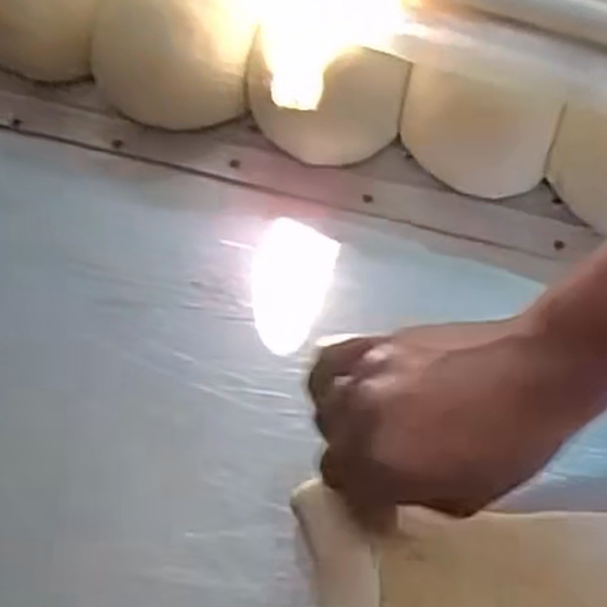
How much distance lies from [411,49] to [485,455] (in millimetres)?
235

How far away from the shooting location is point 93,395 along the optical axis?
1.648 feet

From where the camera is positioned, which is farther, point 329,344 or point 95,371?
point 95,371

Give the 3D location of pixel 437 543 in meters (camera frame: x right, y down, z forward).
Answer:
(0.065, 0.117, 0.443)

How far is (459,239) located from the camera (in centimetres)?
52.8

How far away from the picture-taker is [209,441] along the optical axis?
48.8 centimetres

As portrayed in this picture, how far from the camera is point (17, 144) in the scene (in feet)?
1.899

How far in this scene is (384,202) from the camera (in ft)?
1.771

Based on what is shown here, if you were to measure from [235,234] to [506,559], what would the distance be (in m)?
0.237

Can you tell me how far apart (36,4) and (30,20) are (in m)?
0.011

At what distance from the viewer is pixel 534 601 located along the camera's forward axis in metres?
0.430

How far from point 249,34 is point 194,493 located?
0.251 m

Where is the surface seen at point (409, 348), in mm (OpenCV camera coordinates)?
(47, 20, 403)

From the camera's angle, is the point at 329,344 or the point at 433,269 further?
the point at 433,269

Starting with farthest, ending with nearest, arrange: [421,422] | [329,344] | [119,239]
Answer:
[119,239] > [329,344] > [421,422]

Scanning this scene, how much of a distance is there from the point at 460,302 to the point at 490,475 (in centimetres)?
15.1

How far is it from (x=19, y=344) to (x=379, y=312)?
19.3 centimetres

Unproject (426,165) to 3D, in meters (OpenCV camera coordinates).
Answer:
(0.073, -0.081, 0.541)

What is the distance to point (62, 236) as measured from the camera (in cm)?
54.5

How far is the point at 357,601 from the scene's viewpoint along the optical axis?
16.95 inches

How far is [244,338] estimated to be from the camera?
1.680 feet

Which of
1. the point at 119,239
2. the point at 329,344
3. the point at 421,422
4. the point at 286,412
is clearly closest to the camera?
the point at 421,422
